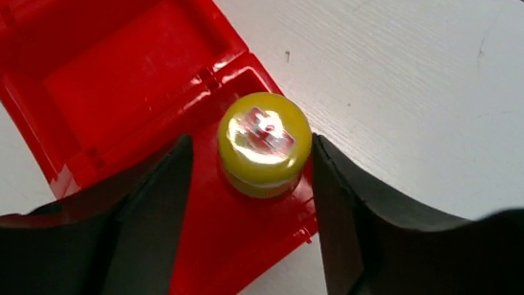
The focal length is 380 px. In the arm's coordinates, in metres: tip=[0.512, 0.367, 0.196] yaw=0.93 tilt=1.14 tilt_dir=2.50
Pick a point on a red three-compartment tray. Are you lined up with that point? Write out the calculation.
Red three-compartment tray: at (106, 52)
Where the gripper would land, going straight down: (251, 143)
Gap right in the image ≈ -0.139 m
Gap up in the image ≈ 0.104 m
Image right, in the arm's axes = (cos(yaw), sin(yaw)) = (cos(0.93), sin(0.93)) = (0.598, 0.802)
Image up, in the arm's axes = (-sin(yaw), cos(yaw)) = (-0.802, 0.598)
Move = gap right * image right + gap up * image up = -0.139 * (0.598, 0.802) + 0.104 * (-0.802, 0.598) = (-0.167, -0.049) m
New position = tip + move = (0.512, 0.367) + (-0.167, -0.049) = (0.345, 0.318) m
Distance to move = sqrt((-0.167)^2 + (-0.049)^2) = 0.174 m
Lined up (within 0.02 m)? 0.174 >= 0.02, so no
